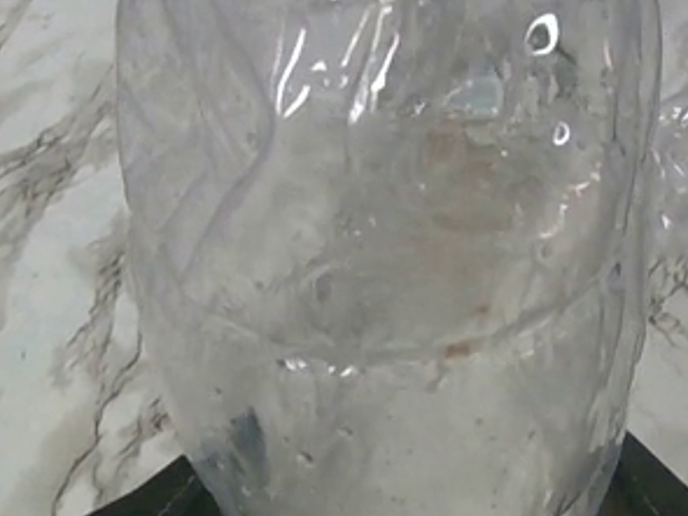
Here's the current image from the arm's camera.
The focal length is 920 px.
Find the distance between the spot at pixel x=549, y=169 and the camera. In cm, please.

Approx. 9 centimeters

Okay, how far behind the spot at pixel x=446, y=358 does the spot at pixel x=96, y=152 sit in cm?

Approx. 37 centimeters

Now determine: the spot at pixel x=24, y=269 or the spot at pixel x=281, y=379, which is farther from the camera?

The spot at pixel x=24, y=269

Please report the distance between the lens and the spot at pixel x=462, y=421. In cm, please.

Approx. 10 centimeters

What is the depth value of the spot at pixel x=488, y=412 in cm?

Approx. 10 centimeters

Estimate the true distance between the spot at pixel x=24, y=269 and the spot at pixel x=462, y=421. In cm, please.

Approx. 36 centimeters

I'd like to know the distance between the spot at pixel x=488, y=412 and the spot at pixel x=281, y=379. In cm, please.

Approx. 2 centimeters

